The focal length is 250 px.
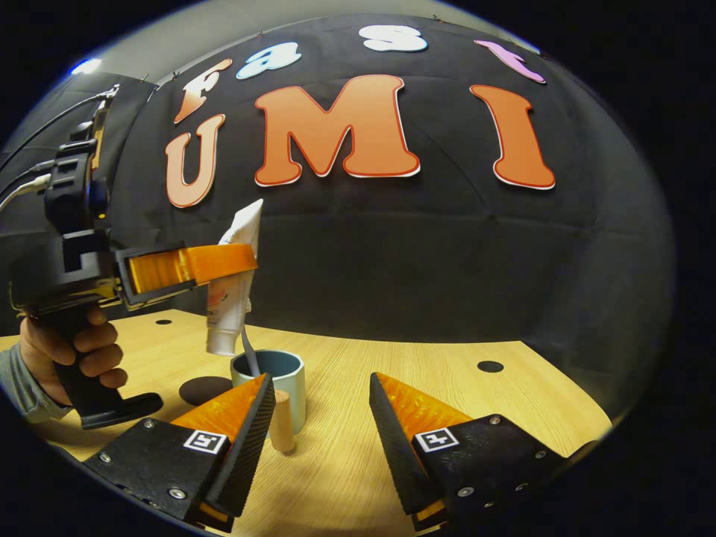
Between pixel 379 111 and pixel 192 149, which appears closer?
pixel 379 111

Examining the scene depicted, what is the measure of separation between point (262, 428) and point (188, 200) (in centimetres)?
72.3

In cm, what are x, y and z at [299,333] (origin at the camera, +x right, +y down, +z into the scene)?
(-13.9, 18.1, 55.1)

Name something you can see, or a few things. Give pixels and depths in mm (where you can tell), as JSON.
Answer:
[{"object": "wooden table", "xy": [362, 462]}, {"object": "wooden handle", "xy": [283, 421], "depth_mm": 151}, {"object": "sleeve", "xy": [14, 384]}, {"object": "toothpaste tube", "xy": [233, 298]}, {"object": "pale blue cup", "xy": [280, 374]}, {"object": "thin grey stick", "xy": [247, 349]}]

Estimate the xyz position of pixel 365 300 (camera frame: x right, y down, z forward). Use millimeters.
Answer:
(18, 79, 515)

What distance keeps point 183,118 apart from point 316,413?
103.2 cm

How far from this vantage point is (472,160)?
41.3 centimetres

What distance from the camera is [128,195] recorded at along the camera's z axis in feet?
1.89

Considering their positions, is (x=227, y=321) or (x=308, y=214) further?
(x=308, y=214)

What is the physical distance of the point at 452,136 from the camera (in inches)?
16.08

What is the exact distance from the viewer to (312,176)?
18.81 inches

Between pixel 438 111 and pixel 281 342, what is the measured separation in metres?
0.68

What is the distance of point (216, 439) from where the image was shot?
0.05 m

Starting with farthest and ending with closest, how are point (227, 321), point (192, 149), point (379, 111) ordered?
point (192, 149) > point (379, 111) > point (227, 321)

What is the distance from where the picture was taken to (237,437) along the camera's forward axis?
64 mm

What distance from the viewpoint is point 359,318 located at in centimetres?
52.6

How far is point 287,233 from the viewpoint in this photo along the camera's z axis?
516mm

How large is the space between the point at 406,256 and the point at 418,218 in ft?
0.29
